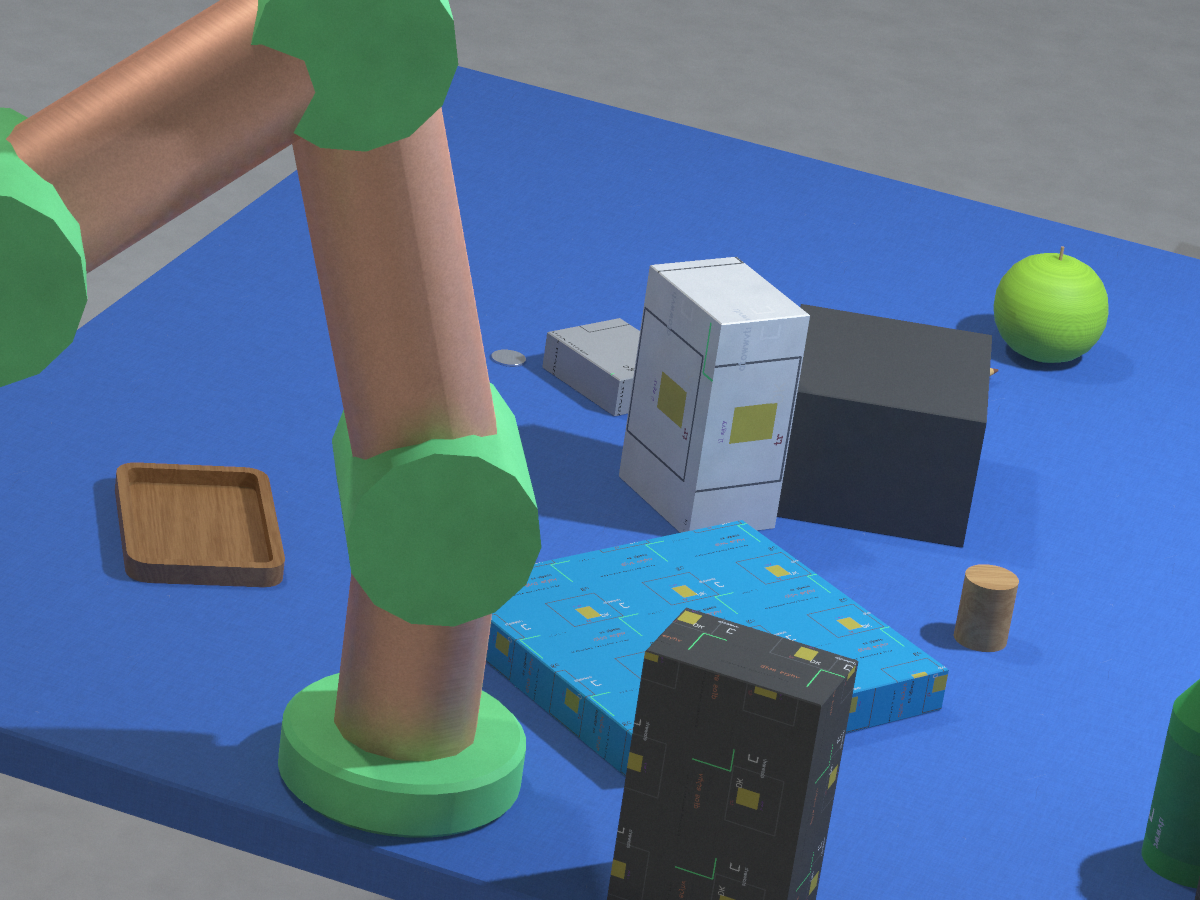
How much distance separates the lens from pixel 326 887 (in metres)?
3.63

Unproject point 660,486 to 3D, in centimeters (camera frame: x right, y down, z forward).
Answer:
(4.0, 2.4, 275.5)

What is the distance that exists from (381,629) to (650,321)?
0.48 meters

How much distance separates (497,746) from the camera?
2386 mm

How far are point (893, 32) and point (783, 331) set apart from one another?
319.6cm

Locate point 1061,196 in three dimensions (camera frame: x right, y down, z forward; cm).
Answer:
(59.3, -32.6, 534.9)

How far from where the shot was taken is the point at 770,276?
10.335ft

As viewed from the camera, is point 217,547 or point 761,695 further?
point 217,547

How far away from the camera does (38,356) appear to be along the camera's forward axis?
2.08 m

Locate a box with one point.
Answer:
(713, 394)

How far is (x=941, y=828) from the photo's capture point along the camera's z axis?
243.8cm

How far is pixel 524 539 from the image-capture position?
2284mm

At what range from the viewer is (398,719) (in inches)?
92.38

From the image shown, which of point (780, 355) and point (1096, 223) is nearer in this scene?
point (780, 355)

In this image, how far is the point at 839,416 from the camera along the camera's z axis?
274.4 cm

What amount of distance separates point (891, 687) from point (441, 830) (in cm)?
33.0

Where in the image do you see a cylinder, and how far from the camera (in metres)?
(986, 608), 2.631 metres

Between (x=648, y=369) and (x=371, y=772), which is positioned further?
(x=648, y=369)

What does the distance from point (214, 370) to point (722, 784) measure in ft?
2.42
